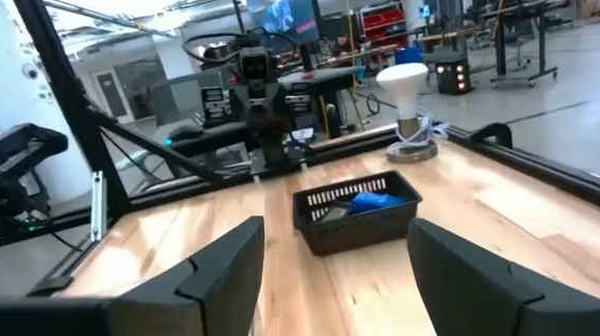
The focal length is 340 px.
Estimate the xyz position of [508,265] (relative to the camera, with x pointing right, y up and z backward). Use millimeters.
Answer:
(45, -21, -72)

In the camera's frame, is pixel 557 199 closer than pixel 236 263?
No

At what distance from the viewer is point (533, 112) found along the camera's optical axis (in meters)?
3.377

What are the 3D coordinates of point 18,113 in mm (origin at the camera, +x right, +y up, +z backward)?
(-3329, 644, -4065)

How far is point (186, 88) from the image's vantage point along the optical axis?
207.6 centimetres

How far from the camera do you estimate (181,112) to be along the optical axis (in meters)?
1.951

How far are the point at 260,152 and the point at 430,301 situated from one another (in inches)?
30.85

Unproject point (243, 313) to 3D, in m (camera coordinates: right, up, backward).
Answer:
(-0.014, -0.036, -0.083)

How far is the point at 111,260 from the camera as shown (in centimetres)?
56.0

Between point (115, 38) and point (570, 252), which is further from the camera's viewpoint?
point (115, 38)

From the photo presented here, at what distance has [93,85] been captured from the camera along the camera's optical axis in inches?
185.15

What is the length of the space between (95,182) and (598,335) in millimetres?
826

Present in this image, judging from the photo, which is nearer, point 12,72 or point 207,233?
point 207,233

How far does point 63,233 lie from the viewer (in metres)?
0.749

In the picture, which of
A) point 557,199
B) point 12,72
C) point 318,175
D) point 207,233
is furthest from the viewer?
point 12,72

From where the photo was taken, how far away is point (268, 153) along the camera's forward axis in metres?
0.765

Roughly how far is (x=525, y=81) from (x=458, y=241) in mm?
5536

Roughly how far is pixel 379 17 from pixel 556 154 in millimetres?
3216

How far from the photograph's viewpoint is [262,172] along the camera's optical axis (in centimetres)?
76.1

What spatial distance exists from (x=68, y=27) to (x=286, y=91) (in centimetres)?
518.5

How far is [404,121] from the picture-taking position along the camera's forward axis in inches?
26.40

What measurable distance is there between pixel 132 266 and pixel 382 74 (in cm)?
54.8

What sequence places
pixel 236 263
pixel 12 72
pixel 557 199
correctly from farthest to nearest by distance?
1. pixel 12 72
2. pixel 557 199
3. pixel 236 263
